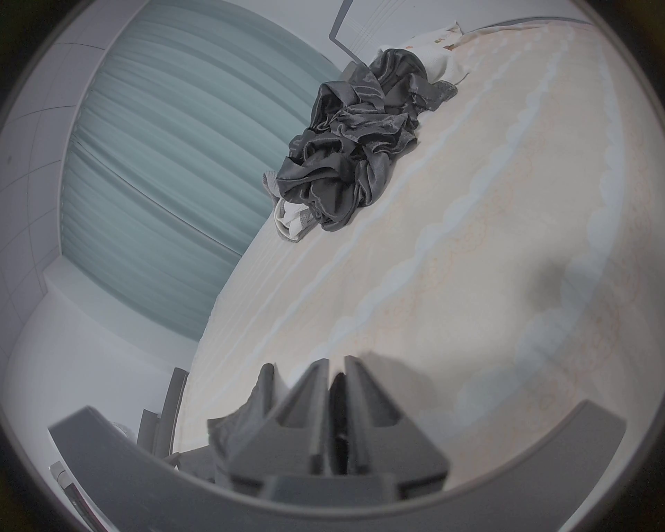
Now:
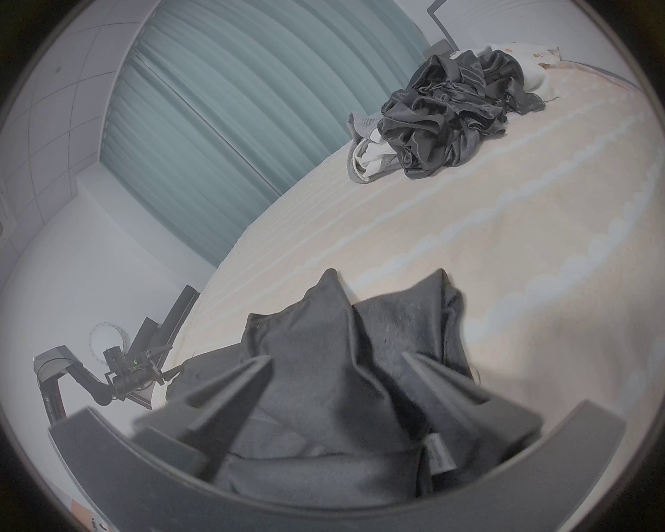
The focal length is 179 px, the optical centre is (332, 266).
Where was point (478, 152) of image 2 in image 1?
[391, 177]
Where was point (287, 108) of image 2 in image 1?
[227, 172]
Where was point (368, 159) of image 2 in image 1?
[288, 219]
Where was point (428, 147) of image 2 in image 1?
[333, 195]
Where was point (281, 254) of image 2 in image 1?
[238, 336]
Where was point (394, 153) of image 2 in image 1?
[307, 208]
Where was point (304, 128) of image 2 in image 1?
[248, 187]
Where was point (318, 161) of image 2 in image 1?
[269, 214]
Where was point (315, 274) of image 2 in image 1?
[260, 366]
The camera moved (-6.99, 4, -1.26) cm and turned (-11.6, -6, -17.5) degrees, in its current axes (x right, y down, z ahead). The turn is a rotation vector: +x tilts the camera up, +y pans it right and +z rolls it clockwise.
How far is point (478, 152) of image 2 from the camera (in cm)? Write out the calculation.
Same point in image 1: (391, 177)
Lens distortion: too large to triangulate
Depth ≈ 16.0 cm
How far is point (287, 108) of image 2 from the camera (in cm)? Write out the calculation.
Same point in image 1: (227, 172)
Lens distortion: too large to triangulate
Depth ≈ 105.7 cm
